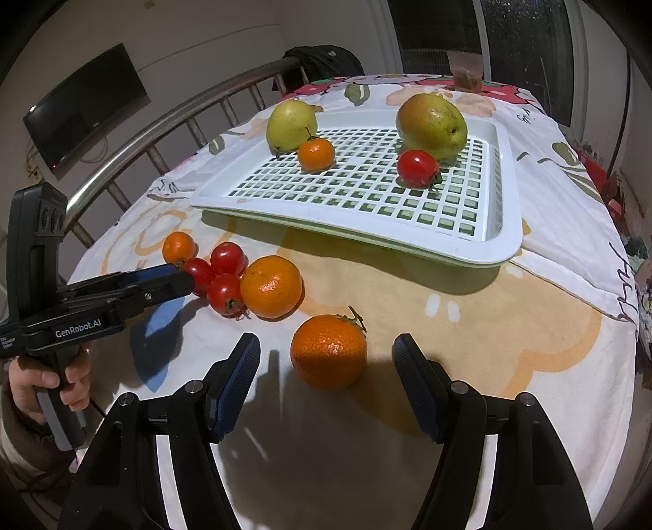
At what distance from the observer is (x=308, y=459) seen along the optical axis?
102mm

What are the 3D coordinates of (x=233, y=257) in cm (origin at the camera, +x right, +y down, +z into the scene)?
(-7.2, -1.2, 18.8)

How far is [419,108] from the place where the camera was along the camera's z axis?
0.574 feet

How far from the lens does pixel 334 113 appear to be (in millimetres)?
326

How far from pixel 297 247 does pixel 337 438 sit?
0.14 m

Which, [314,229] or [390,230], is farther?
[314,229]

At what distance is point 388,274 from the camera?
16.0 centimetres

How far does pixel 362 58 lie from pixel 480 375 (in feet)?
7.41

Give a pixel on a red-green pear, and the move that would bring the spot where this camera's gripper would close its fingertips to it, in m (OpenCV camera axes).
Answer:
(432, 124), offset (0.091, -0.161, 0.043)

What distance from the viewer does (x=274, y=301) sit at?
0.486ft

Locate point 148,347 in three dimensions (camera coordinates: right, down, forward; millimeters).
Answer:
(-154, 66, 174)

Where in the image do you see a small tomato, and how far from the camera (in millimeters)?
(418, 168), 174 millimeters

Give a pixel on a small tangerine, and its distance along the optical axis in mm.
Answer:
(316, 154), 231 mm

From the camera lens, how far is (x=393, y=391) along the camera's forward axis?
0.12m

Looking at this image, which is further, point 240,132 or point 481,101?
point 240,132

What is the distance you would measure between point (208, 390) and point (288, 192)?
0.20 metres

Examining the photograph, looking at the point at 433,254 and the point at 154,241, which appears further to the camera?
the point at 154,241

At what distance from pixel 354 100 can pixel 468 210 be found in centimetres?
43.3

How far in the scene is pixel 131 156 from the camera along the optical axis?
1.418ft

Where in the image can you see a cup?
(465, 71)

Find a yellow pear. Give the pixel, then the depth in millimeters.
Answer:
(291, 125), 272 millimeters

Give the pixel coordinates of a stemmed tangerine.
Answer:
[329, 352]

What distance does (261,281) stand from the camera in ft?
0.49
